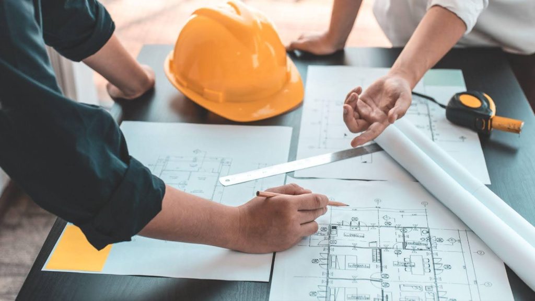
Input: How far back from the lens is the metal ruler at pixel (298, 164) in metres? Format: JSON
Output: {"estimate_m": 1.23}
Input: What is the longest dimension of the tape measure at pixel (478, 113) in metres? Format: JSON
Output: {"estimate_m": 0.12}
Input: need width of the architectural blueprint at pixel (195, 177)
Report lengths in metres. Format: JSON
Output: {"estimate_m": 0.29}
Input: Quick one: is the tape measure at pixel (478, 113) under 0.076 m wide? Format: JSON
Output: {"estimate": true}
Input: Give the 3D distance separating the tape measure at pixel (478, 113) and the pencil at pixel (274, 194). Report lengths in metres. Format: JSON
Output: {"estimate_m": 0.36}
